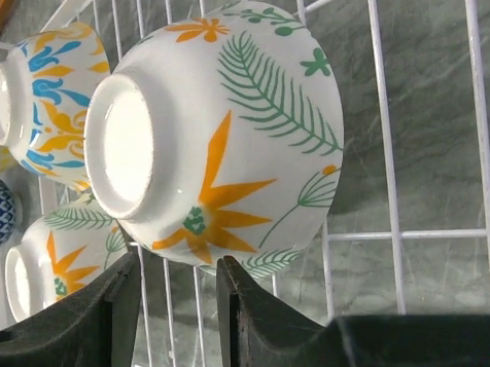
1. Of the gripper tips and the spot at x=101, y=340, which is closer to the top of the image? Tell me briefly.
The gripper tips are nearer the top of the image than the spot at x=101, y=340.
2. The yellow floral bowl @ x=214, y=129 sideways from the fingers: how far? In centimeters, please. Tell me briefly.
Something like 1.0 cm right.
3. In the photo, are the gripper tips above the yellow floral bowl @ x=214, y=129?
No.
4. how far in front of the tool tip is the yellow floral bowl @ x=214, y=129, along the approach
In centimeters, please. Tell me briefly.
Still 2.2 cm.
